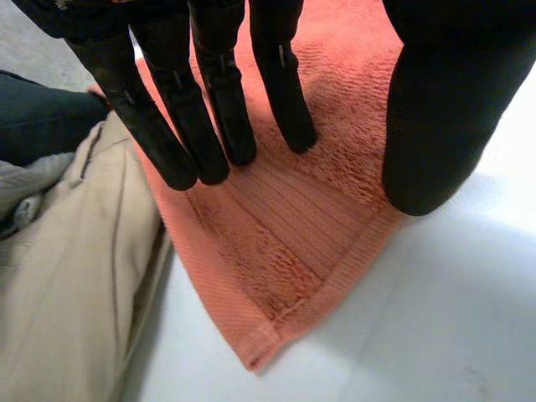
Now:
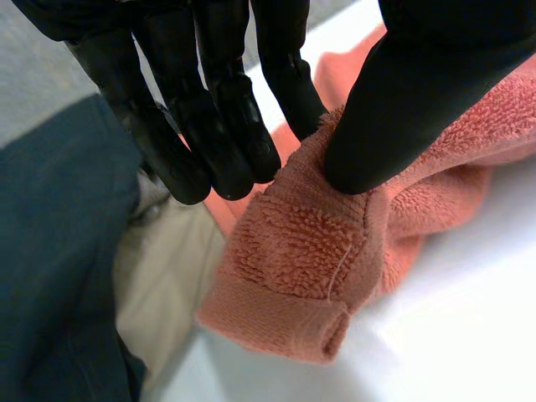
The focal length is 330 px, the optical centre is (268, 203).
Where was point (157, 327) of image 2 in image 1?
[55, 376]
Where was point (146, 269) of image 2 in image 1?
[23, 289]
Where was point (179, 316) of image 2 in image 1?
[91, 341]
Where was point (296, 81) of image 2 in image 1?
moved
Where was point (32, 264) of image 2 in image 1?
out of view
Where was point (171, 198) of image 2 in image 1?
[57, 184]
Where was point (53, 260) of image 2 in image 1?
out of view
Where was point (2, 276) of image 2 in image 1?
out of view
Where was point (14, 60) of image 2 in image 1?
out of view
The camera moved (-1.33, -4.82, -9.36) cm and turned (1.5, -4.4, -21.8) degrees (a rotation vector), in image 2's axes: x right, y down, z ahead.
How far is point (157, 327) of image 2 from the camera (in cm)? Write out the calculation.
Match in image 1: (55, 376)
Lens distortion: small
Corrected for the turn = (55, 376) rotated by (-1.5, 4.4, 21.8) degrees = (39, 294)
Parallax in x = 39 − 157 = -118 px
Pixels from centre = 39 − 268 = -229 px
Depth = (focal length × move right − pixels from centre × move ahead) ÷ parallax = (330 × (-1.33) − (-229) × (-9.36)) ÷ (-118) = (-438.9 − 2143.44) ÷ (-118) = -2582.34 ÷ (-118) = 21.9 cm
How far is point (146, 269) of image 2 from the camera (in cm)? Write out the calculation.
Match in image 1: (23, 289)
Lens distortion: small
Corrected for the turn = (23, 289) rotated by (-1.5, 4.4, 21.8) degrees = (44, 205)
Parallax in x = 44 − 146 = -102 px
Pixels from centre = 44 − 268 = -224 px
Depth = (focal length × move right − pixels from centre × move ahead) ÷ parallax = (330 × (-1.33) − (-224) × (-9.36)) ÷ (-102) = (-438.9 − 2096.64) ÷ (-102) = -2535.54 ÷ (-102) = 24.9 cm
